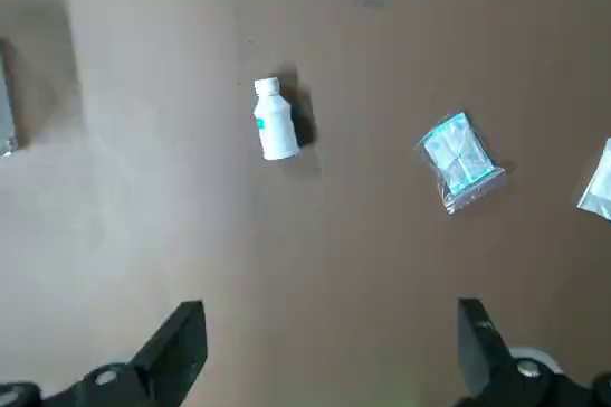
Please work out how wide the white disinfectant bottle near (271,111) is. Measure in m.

Somewhere near 0.041 m.

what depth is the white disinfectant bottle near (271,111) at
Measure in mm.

Approximately 528 mm.

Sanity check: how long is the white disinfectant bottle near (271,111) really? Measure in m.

Maybe 0.100 m.

